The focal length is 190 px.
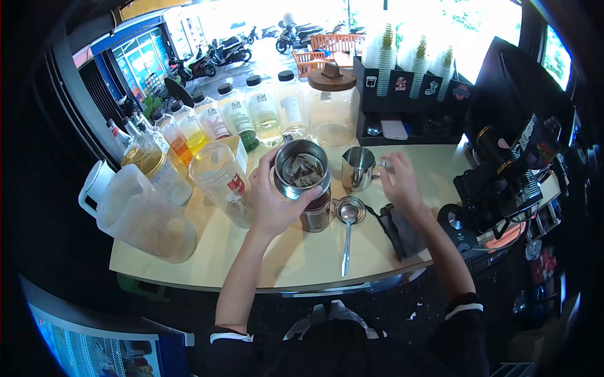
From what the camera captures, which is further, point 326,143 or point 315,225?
point 326,143

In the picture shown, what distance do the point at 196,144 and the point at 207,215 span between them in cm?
24.8

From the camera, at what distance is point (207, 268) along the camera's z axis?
409 millimetres

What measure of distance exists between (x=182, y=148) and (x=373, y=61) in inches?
25.34

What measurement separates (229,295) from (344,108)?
62.0 centimetres

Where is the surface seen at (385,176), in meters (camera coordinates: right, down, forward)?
(0.155, -0.036, 0.351)

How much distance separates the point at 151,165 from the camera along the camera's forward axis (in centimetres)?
38.2

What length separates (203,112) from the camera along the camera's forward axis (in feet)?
1.612

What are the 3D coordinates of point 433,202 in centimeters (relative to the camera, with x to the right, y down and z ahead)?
(34.6, 2.2, 44.1)

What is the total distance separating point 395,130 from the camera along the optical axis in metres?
0.526

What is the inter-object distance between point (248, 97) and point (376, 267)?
0.548m

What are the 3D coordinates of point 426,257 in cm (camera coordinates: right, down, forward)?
(27.8, 14.5, 36.6)

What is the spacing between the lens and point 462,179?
0.446m

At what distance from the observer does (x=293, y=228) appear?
0.440m

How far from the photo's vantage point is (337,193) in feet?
1.579

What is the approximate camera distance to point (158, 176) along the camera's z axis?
39.7 centimetres

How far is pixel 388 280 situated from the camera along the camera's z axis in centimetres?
95.6

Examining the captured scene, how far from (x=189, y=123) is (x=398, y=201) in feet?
2.082

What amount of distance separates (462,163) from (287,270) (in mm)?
632
